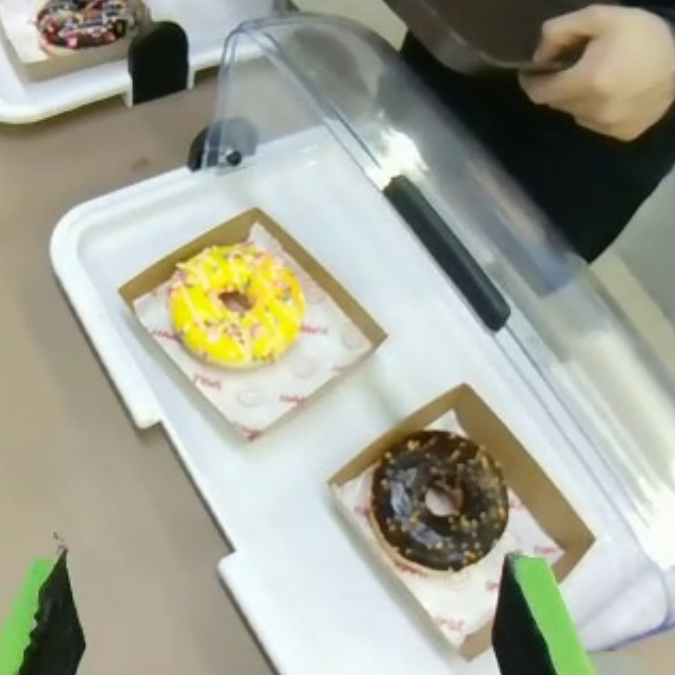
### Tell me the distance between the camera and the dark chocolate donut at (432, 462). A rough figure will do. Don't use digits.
Nineteen inches

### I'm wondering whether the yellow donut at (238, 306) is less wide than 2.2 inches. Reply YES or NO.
NO

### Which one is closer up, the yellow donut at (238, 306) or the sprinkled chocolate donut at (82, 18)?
The yellow donut

